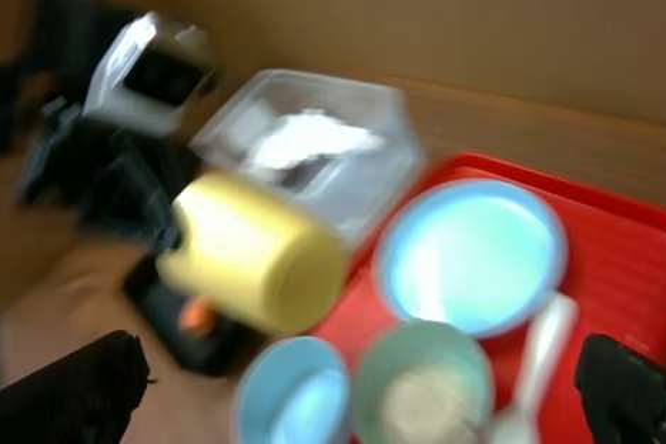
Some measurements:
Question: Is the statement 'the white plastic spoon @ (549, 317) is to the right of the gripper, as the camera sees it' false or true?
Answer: True

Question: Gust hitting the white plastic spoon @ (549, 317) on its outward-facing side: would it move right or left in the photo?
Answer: Left

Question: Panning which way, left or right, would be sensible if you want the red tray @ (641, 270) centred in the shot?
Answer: Right

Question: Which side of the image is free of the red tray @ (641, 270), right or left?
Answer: Left

